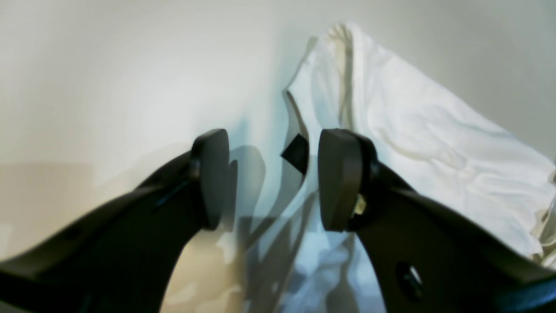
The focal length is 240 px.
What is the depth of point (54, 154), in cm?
13.3
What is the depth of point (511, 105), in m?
0.230
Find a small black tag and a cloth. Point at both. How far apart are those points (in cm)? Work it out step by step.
Small black tag: at (296, 152), depth: about 16.8 cm
Cloth: at (358, 90), depth: about 18.0 cm
Difference in the image plane: about 6.7 cm
Depth difference = 18.0 - 16.8 = 1.2 cm
Distance = sqrt(difference in the image plane^2 + depth difference^2) = sqrt(6.7^2 + 1.2^2) = 6.8 cm
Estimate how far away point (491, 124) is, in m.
0.211
